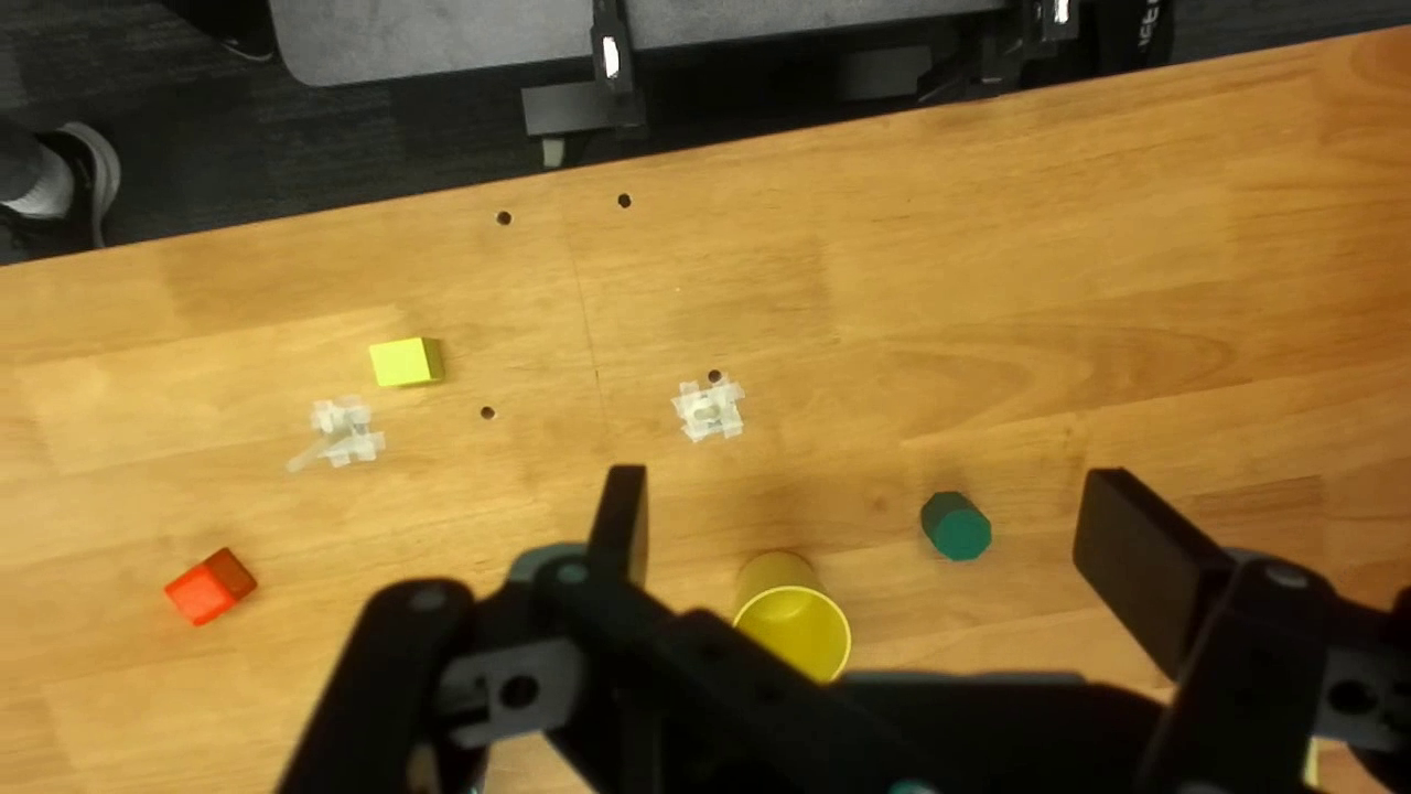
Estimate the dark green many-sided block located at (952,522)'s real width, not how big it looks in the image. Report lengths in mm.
Roughly 49 millimeters.
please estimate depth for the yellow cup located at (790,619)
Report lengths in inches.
Roughly 23.4 inches.
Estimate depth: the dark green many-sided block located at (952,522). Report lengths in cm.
Roughly 54.5 centimeters.
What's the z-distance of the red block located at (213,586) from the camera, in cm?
Roughly 55.2 centimeters.
